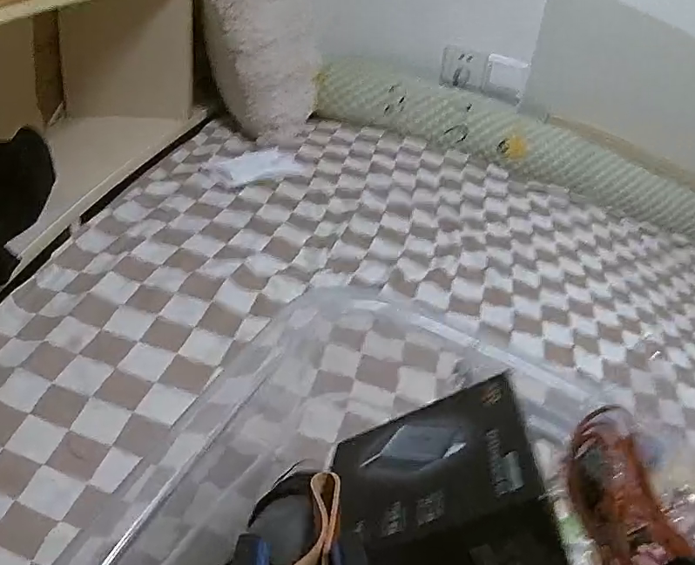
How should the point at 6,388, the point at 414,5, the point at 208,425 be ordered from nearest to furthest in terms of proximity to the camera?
the point at 208,425, the point at 6,388, the point at 414,5

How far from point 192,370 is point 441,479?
0.309m

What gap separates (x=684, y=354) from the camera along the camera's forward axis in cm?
64.3

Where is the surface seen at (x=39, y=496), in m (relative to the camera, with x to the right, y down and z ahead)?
(-0.222, 0.144, 0.316)

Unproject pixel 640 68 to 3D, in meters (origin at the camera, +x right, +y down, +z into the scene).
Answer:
(0.617, -0.491, 0.957)

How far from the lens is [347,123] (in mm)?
1019

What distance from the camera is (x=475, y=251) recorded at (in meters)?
0.736

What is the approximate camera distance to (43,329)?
446 millimetres

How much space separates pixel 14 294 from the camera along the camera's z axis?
1.550 feet

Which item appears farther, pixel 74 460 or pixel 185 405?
pixel 185 405

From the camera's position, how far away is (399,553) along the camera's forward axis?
0.569 feet

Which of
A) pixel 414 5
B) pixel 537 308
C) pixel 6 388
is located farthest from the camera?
pixel 414 5

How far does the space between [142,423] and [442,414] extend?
0.263 m

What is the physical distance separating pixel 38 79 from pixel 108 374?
2.132 feet

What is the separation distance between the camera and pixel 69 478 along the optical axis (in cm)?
33.5

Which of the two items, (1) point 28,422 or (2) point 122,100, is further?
(2) point 122,100

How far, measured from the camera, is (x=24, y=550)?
279mm

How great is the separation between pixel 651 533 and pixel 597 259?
2.279ft

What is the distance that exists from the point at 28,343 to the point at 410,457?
1.248ft

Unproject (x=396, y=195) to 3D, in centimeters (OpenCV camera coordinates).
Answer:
(7.6, -13.5, 81.6)

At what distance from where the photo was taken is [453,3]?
98.7 cm

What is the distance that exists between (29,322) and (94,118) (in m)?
0.553

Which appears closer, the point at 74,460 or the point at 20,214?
the point at 74,460
